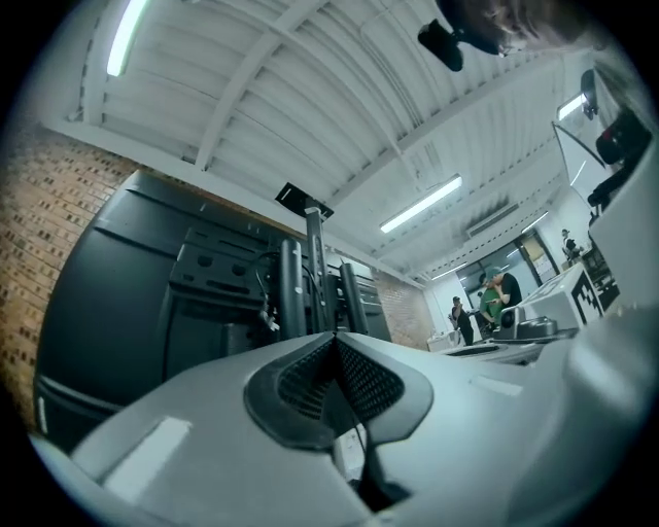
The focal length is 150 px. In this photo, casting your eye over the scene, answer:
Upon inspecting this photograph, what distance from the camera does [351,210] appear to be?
6.638ft

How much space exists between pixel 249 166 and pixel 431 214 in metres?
2.681

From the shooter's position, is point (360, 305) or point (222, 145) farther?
point (222, 145)

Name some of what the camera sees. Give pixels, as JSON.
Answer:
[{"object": "thin black cable", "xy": [354, 422]}]

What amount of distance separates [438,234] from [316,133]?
276.3 cm

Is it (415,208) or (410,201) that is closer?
(415,208)

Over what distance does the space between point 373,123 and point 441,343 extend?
14.545 feet

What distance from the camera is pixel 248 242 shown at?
0.391 meters

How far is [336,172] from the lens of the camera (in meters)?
1.523

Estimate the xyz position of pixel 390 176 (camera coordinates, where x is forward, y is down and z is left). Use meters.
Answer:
(1.587, -0.967, -0.687)

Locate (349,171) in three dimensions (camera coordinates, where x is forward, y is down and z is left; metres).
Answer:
(1.532, -0.965, -0.203)

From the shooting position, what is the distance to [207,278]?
8.76 inches

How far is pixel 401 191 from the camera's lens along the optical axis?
1.801 metres

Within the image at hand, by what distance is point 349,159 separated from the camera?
4.617 feet

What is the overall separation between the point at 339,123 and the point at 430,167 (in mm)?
1178

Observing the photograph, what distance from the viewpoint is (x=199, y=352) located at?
0.657ft

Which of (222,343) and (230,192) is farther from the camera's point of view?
(230,192)

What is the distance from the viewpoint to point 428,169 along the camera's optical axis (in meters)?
1.509
